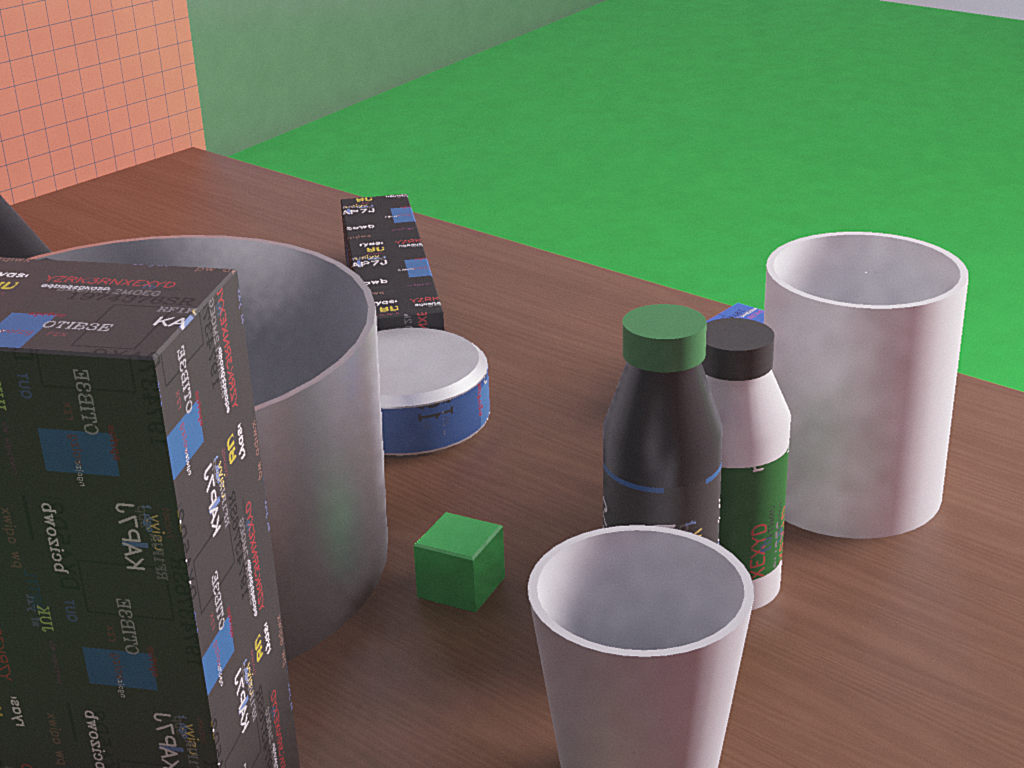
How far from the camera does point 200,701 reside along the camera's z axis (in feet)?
1.360

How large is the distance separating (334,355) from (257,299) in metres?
0.050

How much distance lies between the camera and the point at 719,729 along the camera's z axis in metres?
0.480

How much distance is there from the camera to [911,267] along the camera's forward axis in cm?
66.6

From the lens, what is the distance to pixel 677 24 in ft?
16.662

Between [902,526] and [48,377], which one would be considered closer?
[48,377]

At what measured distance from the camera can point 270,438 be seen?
0.538 m

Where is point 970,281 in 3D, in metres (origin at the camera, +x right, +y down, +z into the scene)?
(0.952, -0.213, 3.051)

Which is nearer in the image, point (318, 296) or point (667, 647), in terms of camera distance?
point (667, 647)

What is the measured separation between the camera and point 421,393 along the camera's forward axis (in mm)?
710

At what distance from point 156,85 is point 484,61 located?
3.680m

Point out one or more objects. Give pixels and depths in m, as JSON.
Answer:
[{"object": "mug", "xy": [865, 377], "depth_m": 0.613}, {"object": "block", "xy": [459, 561], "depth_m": 0.599}]

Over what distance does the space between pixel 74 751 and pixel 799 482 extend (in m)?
0.341

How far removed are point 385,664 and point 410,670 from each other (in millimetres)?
11

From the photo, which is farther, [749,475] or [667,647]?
[749,475]

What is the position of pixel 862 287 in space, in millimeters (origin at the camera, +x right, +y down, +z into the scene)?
(163, -45, 682)

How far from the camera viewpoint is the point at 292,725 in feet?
1.600

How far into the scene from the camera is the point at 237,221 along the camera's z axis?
1.026 meters
